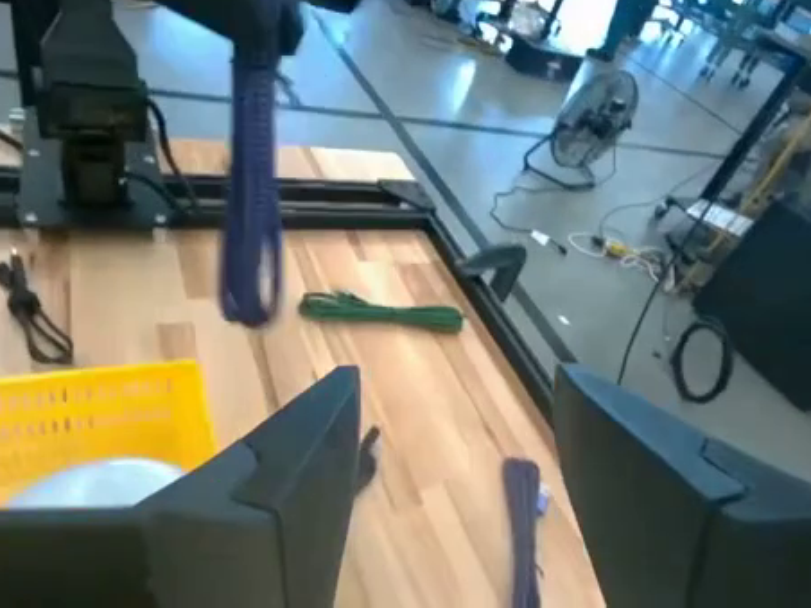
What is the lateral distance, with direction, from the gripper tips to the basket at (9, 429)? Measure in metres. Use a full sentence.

The side-to-side move that centers the gripper on the basket is 0.263 metres left.

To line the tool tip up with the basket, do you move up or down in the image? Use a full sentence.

To aim directly at the basket, the end effector must shift, in its own camera frame, down.

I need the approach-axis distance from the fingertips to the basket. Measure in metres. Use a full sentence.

Along the gripper's pointing direction, the basket lies ahead of the fingertips by 0.214 metres.

